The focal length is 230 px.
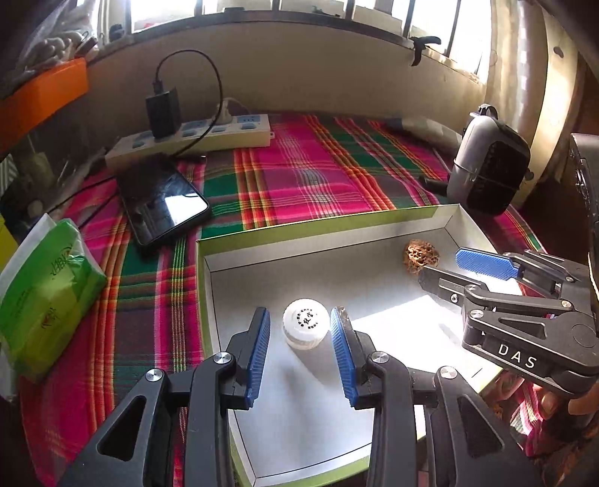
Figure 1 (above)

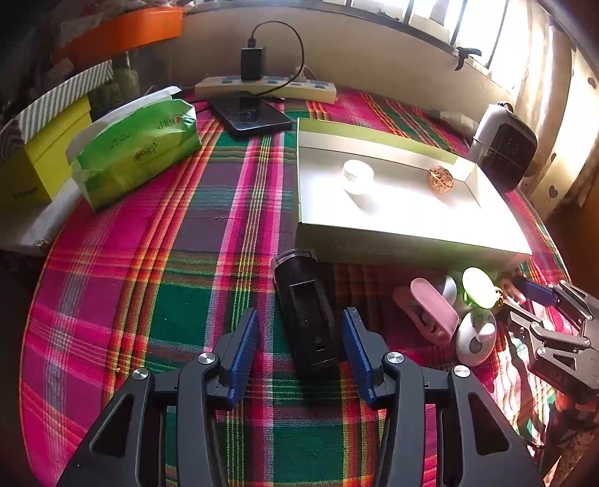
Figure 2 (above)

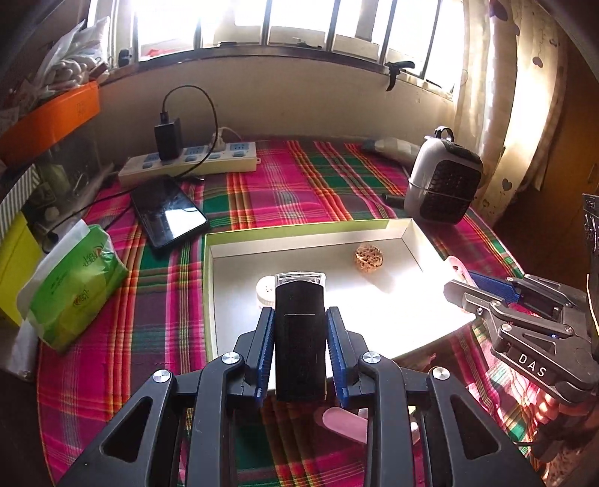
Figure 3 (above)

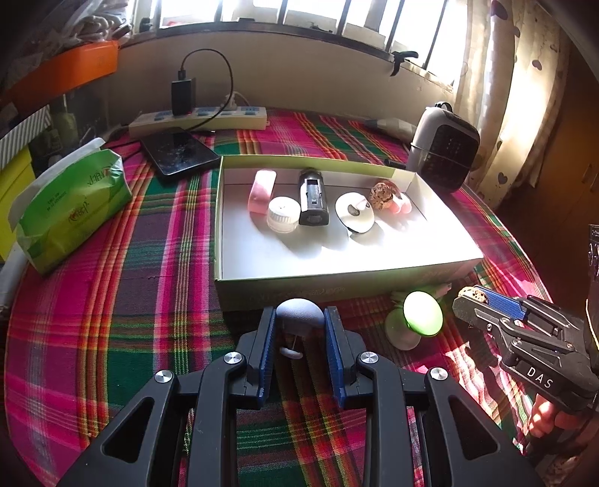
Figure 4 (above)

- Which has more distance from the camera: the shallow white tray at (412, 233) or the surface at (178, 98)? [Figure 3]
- The surface at (178, 98) is deeper.
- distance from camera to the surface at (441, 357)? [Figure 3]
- The surface at (441, 357) sits about 17.8 centimetres away.
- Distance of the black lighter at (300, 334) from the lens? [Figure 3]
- Close to 10.0 centimetres.
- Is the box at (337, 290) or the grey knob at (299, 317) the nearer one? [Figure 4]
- The grey knob sits closer.
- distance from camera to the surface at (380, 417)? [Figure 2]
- Depth: 9.5 centimetres.
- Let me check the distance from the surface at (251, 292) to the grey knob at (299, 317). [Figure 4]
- Estimated: 3.3 centimetres.
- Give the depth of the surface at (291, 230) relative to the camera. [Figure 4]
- It's 19.7 centimetres away.
